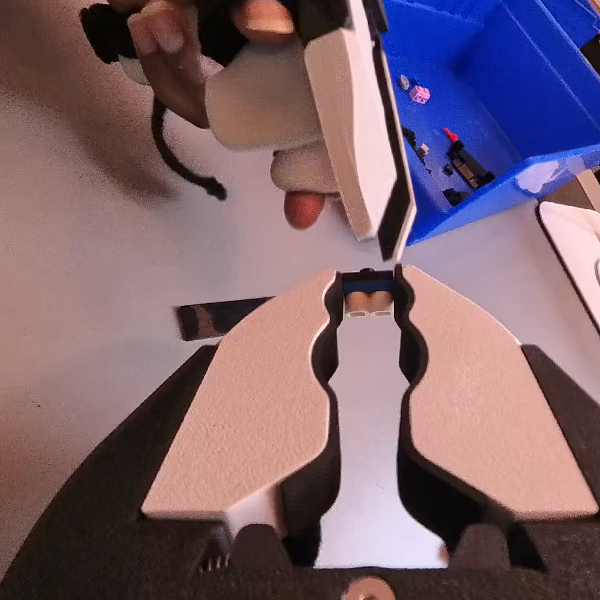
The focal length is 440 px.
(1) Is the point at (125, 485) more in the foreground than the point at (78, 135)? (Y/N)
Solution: Y.
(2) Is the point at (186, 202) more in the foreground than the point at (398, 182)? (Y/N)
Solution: N.
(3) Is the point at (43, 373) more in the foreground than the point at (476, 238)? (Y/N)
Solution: Y.
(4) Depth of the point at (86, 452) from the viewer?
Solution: 0.164 m.
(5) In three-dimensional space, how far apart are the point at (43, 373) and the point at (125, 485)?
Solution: 0.115 m.
